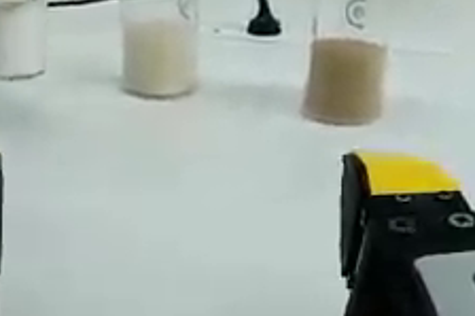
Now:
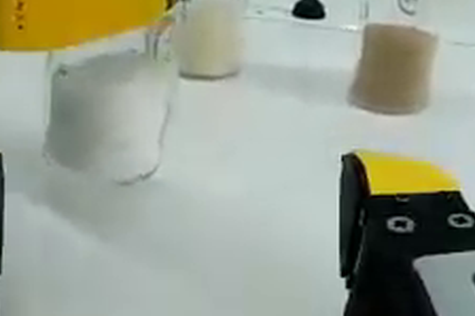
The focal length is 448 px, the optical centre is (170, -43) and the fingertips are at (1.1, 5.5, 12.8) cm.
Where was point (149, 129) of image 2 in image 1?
[112, 147]
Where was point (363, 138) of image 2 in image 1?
[325, 147]
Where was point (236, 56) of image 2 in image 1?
[190, 74]
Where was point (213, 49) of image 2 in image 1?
[167, 69]
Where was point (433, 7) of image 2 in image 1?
[381, 20]
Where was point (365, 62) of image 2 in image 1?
[315, 76]
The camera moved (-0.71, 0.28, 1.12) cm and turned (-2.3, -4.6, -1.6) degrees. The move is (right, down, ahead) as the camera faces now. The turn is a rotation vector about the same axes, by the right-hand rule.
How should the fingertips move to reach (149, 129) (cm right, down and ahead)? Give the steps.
Match in image 1: (112, 147)
Lens distortion: too large to triangulate
Depth ≈ 14.3 cm
Right of the camera ≈ -0.7 cm
Down from the camera ≈ 5.8 cm
From the fingertips = (right, down, depth) - fingertips = (-0.7, 5.8, 14.3) - (1.1, 5.5, 12.8) = (-1.8, 0.3, 1.5) cm
Between the fingers? no
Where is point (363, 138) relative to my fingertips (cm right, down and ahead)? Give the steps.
Match in image 1: (325, 147)
Lens distortion: too large to triangulate
Depth ≈ 20.3 cm
Right of the camera ≈ 10.0 cm
Down from the camera ≈ 9.4 cm
From the fingertips = (right, down, depth) - fingertips = (10.0, 9.4, 20.3) - (1.1, 5.5, 12.8) = (8.9, 3.9, 7.5) cm
Between the fingers? no
